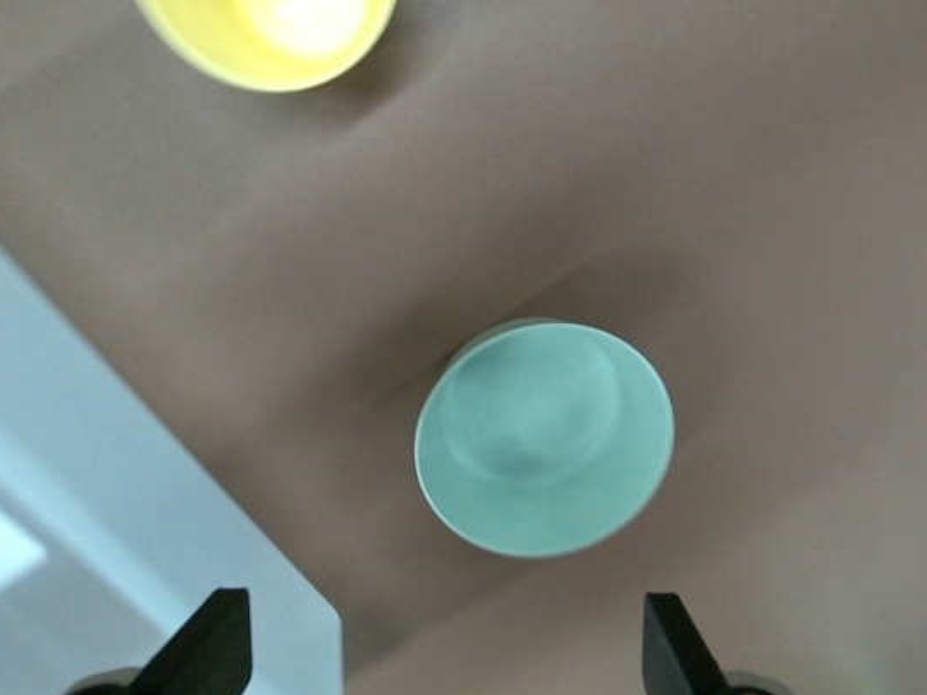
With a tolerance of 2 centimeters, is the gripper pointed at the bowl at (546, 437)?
No.
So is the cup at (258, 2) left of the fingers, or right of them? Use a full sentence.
Relative to the end effector, the cup at (258, 2) falls on the left.
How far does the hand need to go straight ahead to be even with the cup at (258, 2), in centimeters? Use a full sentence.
Moving straight along its axis, the tool tip reaches the level of the cup at (258, 2) after 10 centimeters.
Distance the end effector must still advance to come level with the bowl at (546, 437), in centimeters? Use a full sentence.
The approach-axis offset between the TCP and the bowl at (546, 437) is 17 centimeters.
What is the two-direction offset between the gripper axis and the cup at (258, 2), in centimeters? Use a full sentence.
To line the gripper up with the cup at (258, 2) in its own frame, it should move 8 centimeters left and 19 centimeters up.
